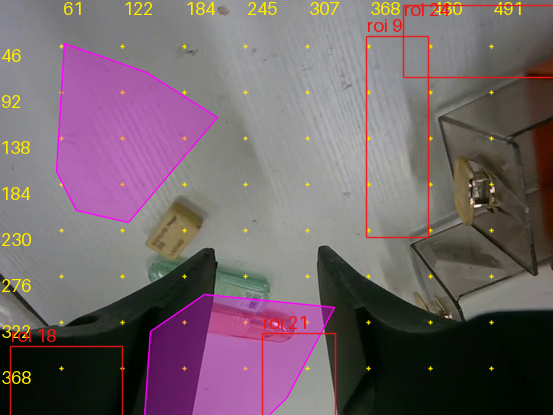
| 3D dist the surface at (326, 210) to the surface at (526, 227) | 11.1 centimeters. |
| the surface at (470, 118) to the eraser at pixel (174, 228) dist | 18.7 centimeters. |
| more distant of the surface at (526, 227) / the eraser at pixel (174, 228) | The eraser at pixel (174, 228). |
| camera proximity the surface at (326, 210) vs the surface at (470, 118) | The surface at (470, 118). |
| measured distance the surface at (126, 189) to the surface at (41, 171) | 5.0 centimeters. |
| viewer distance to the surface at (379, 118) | 20.7 centimeters. |
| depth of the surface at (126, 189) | 21.3 centimeters. |
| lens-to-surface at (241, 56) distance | 18.6 centimeters. |
